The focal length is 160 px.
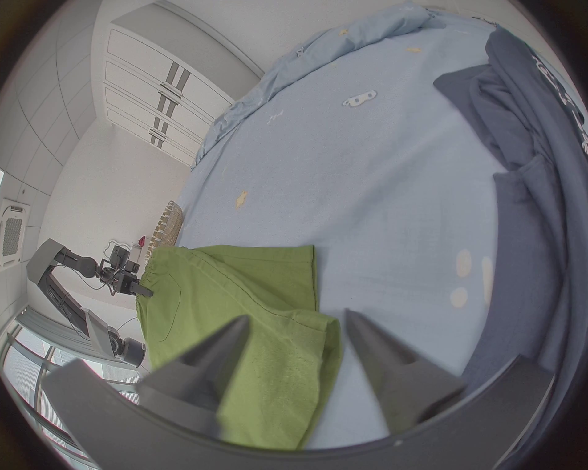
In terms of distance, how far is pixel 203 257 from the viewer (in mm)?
227

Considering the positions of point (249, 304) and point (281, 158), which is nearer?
point (249, 304)

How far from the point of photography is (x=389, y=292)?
0.087 meters

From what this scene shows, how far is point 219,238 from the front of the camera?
0.261 metres

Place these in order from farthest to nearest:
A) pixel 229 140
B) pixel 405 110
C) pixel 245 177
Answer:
pixel 229 140 > pixel 245 177 > pixel 405 110

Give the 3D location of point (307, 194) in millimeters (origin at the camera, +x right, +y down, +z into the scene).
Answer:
(15, -43, 165)

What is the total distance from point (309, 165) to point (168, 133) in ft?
7.422

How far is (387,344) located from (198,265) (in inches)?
10.06

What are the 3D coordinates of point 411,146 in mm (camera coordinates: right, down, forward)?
(101, -76, 108)

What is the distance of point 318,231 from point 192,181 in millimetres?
972

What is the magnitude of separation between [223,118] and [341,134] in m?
0.896

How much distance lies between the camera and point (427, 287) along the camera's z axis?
0.241 ft

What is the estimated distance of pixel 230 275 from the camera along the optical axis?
0.554 feet

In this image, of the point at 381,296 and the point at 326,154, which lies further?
the point at 326,154

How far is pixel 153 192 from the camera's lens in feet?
6.774

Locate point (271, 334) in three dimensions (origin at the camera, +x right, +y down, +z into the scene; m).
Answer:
(-0.019, 0.082, 0.119)

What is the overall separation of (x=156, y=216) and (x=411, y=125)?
11.141ft

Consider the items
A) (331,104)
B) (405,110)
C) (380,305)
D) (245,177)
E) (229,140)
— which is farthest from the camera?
(229,140)

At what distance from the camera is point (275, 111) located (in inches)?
14.26

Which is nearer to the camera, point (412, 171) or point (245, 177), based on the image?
point (412, 171)

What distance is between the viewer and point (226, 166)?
41.3 centimetres

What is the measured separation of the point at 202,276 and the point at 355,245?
0.217m

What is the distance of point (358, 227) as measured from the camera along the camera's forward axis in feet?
0.382
